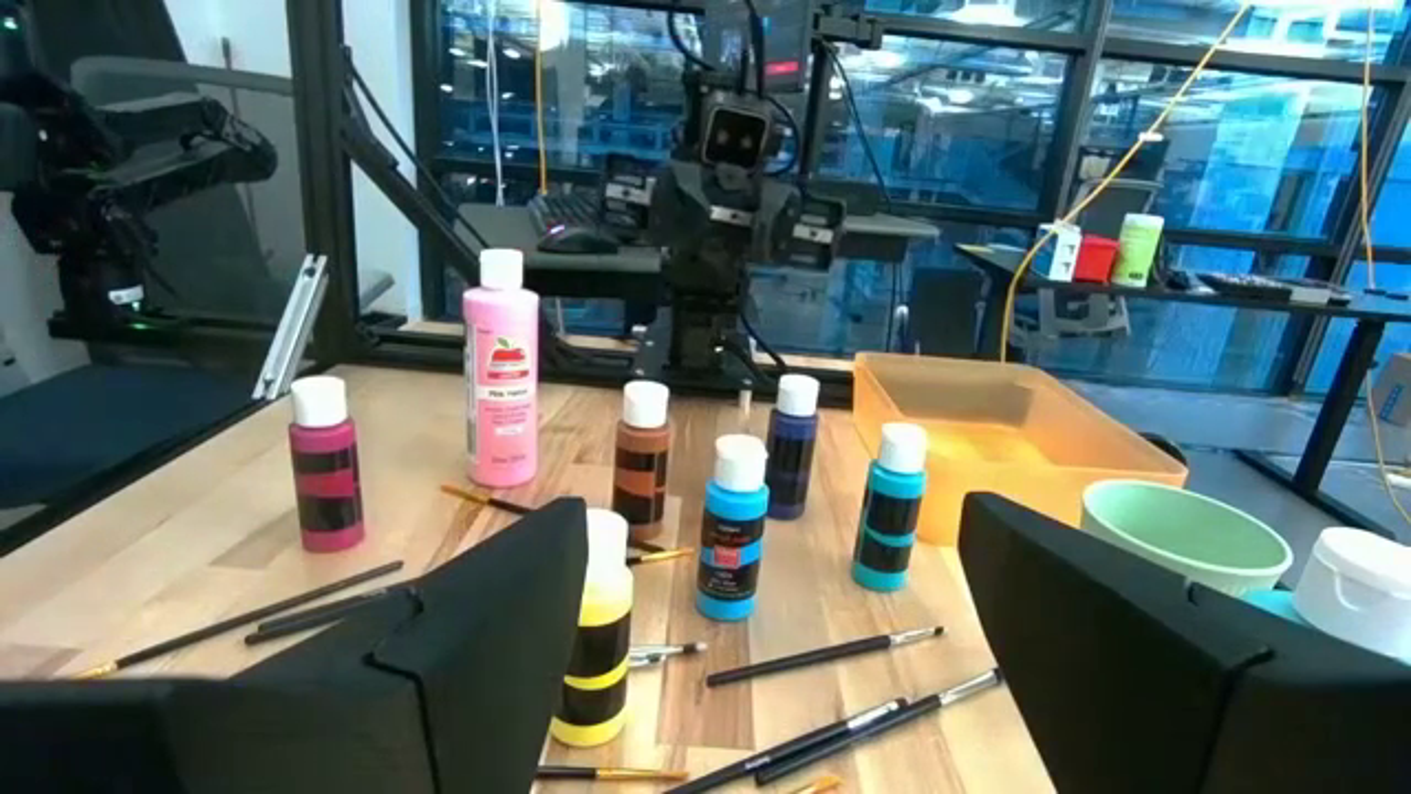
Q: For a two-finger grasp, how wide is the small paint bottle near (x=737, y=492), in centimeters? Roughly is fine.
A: ~3 cm
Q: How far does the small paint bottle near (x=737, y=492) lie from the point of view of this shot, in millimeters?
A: ~363 mm
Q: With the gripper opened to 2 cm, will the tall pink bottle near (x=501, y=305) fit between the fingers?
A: No
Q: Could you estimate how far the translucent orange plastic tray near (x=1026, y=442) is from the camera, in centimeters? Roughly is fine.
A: ~69 cm
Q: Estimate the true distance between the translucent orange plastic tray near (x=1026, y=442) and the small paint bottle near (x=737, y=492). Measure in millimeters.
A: ~433 mm
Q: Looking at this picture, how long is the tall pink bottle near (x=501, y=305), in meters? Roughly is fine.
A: ~0.16 m
